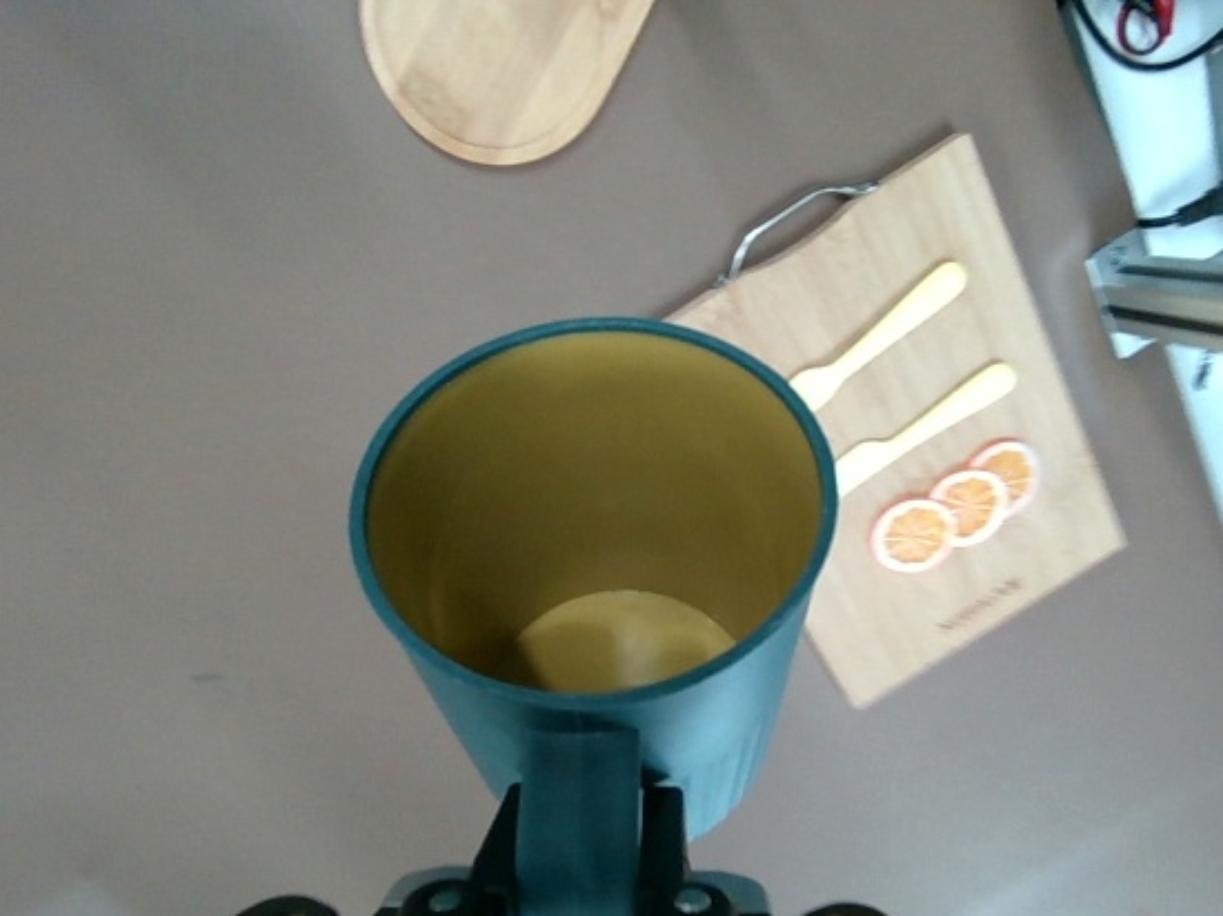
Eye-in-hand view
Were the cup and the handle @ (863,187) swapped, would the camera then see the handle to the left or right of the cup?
Left.
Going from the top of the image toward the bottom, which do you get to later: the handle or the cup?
The cup.
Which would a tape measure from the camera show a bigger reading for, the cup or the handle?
The handle.
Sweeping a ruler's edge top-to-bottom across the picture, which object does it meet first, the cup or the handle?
The handle.
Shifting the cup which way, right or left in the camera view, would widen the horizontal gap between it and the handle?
Left.
